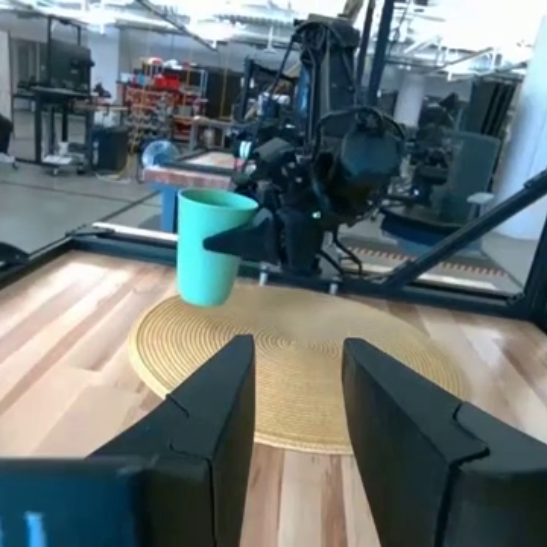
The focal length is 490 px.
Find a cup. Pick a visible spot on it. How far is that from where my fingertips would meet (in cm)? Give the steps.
Where the fingertips would meet: pixel (308, 365), depth ≈ 11.0 cm
Cup: pixel (218, 211), depth ≈ 54.4 cm
Forward = object depth - fingertip depth = 54.4 - 11.0 = 43.4 cm
Right of the fingertips ≈ -6.0 cm
Down from the fingertips ≈ -9.3 cm
Straight-line distance = sqrt(forward^2 + right^2 + down^2) = sqrt(43.4^2 + (-6.0)^2 + (-9.3)^2) = 44.8 cm
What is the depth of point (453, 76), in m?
4.574
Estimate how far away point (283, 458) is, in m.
0.410
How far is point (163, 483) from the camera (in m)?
0.035
